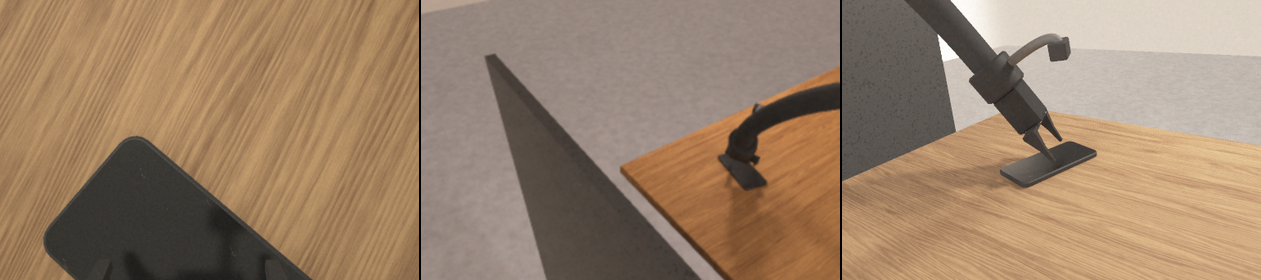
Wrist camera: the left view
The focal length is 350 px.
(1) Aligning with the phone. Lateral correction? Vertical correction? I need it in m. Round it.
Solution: Left by 0.00 metres; down by 0.01 metres.
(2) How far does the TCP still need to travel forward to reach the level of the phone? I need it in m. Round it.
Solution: 0.01 metres.
